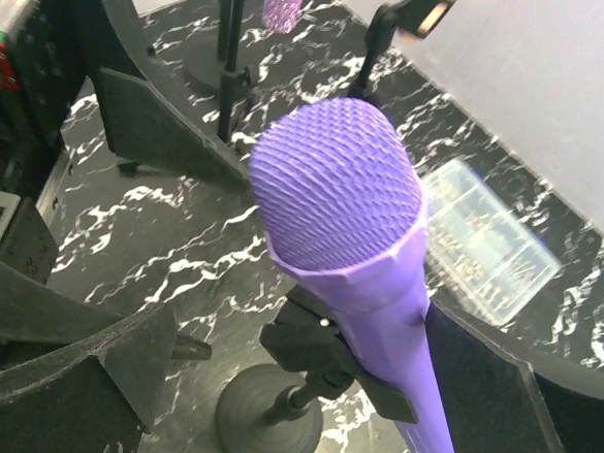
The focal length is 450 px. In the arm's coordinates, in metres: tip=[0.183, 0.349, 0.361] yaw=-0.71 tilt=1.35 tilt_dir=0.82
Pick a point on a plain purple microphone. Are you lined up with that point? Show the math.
Plain purple microphone: pixel (332, 178)
Going straight down, the gripper lands at: (299, 309)
Gap right in the image ≈ -0.002 m
Gap up in the image ≈ 0.016 m
Image right, in the arm's axes = (cos(yaw), sin(yaw)) = (cos(-0.71), sin(-0.71)) = (0.758, -0.652)
Image up, in the arm's axes = (-sin(yaw), cos(yaw)) = (0.652, 0.758)
Move = gap right × image right + gap up × image up = -0.002 × (0.758, -0.652) + 0.016 × (0.652, 0.758) = (0.009, 0.013) m
Goal = tip + move = (0.183, 0.349) + (0.009, 0.013) = (0.192, 0.362) m
Distance to move = √(0.009² + 0.013²) = 0.016 m
Lined up (within 0.02 m)? 0.016 < 0.02, so yes
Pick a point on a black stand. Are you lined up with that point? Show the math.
Black stand: pixel (263, 396)
Going straight down, the gripper lands at: (299, 309)
Gap right in the image ≈ 0.026 m (as if seen from straight overhead; perspective puts the point's pixel left of the landing spot)
Gap up in the image ≈ 0.028 m (as if seen from straight overhead; perspective puts the point's pixel below the landing spot)
Image right, in the arm's axes = (cos(yaw), sin(yaw)) = (cos(-0.71), sin(-0.71)) = (0.758, -0.652)
Image up, in the arm's axes = (-sin(yaw), cos(yaw)) = (0.652, 0.758)
Move = gap right × image right + gap up × image up = 0.026 × (0.758, -0.652) + 0.028 × (0.652, 0.758) = (0.038, 0.004) m
Goal = tip + move = (0.183, 0.349) + (0.038, 0.004) = (0.221, 0.353) m
Distance to move = √(0.038² + 0.004²) = 0.038 m
Lined up (within 0.02 m)? 0.038 ≥ 0.02, so no
